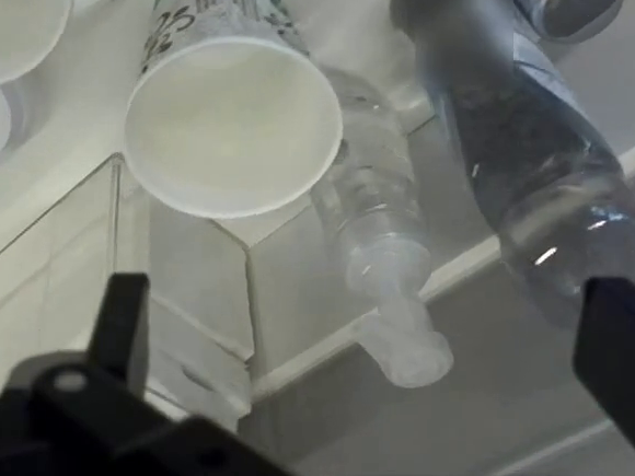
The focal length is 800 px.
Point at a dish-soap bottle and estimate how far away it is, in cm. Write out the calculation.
Location: (561, 205)
Endpoints: (466, 175), (579, 109)
Size in pixels = sqrt((579 - 466)^2 + (175 - 109)^2) = 131 px
Physical size: about 4.7 cm
Depth = focal length * physical size / size in pixels = 800 * 4.7 / 131 = 28.7 cm
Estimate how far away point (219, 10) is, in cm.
31.9
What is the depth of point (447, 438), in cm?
33.8
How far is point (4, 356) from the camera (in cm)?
47.6
